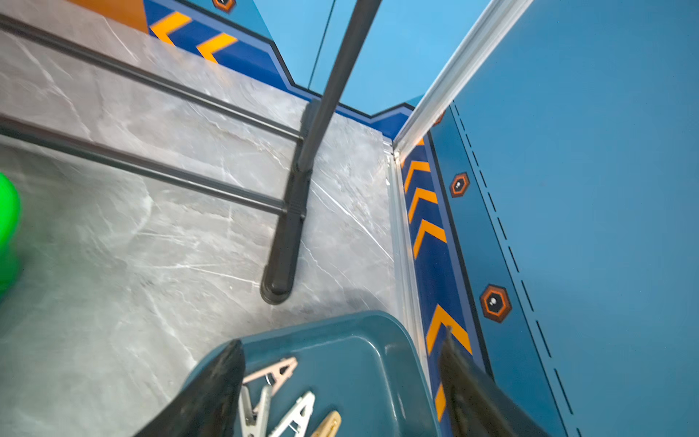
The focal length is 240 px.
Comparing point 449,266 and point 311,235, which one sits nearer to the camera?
point 311,235

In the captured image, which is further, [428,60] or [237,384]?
[428,60]

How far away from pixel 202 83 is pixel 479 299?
1.942ft

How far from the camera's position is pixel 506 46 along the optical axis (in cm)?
42.2

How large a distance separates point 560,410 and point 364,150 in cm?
47.7

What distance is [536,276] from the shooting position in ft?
0.95

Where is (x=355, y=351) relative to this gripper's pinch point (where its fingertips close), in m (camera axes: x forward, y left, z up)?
(0.233, -0.018, -0.122)

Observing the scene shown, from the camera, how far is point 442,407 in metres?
0.34

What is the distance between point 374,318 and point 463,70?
0.47 metres

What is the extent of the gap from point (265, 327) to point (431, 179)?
42.1cm

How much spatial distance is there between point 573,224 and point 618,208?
38 mm

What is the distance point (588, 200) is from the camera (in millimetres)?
261

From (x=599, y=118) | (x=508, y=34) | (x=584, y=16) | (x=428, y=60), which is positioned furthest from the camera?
(x=428, y=60)

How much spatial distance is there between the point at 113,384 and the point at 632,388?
18.07 inches

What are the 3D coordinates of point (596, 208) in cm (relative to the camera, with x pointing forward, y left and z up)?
(25.3, -26.4, 0.5)

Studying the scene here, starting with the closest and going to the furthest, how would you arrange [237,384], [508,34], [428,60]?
[237,384] < [508,34] < [428,60]

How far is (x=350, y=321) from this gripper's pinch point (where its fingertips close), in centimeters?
20.7

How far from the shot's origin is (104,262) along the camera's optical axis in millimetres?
274

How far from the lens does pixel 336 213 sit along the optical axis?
17.19 inches

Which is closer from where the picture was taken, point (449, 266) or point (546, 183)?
point (546, 183)

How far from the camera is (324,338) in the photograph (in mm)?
315

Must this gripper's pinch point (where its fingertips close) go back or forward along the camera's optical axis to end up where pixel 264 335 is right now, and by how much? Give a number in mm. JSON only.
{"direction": "forward", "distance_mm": 146}

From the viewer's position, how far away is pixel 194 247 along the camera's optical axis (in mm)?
318

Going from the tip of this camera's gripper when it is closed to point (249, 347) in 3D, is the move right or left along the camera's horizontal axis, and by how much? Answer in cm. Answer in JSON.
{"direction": "left", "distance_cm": 9.3}

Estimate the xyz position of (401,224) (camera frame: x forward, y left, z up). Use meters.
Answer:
(0.527, -0.128, -0.021)

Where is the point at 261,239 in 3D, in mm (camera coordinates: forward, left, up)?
(359, 118, -36)

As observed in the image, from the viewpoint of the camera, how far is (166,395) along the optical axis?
0.24 meters
